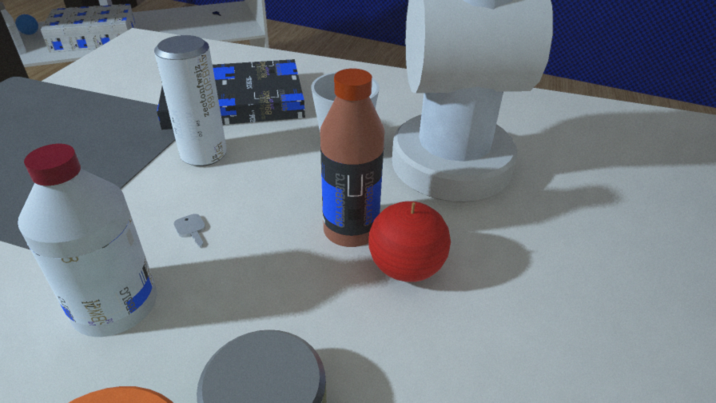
**The bottle seen at 85,244 or the key seen at 190,227, farther from camera?**
key

**Check which of the can seen at 192,98 and the spot at 203,389 is farther from the camera.**
can seen at 192,98

**Report the depth value at the spot at 459,81. (Unit: m) Number only.**
0.474

